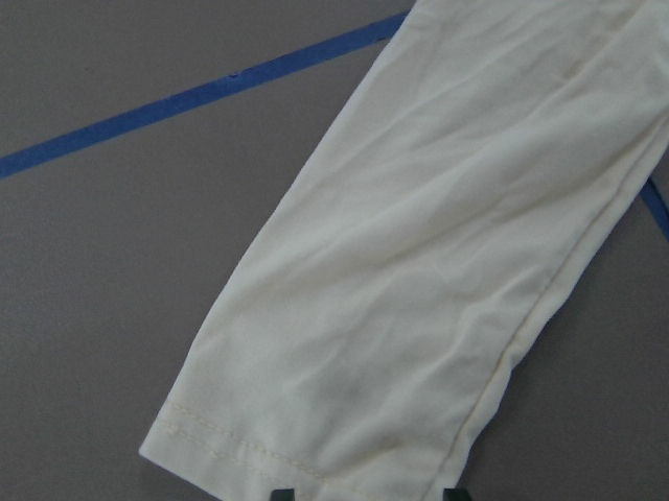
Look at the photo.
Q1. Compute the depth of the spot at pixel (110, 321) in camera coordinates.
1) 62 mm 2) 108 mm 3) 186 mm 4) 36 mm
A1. 3

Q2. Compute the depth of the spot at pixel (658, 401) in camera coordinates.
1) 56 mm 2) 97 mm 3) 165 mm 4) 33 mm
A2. 3

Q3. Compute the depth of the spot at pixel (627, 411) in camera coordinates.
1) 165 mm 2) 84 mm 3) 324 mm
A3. 1

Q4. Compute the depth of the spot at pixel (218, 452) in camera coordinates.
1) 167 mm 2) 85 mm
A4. 1

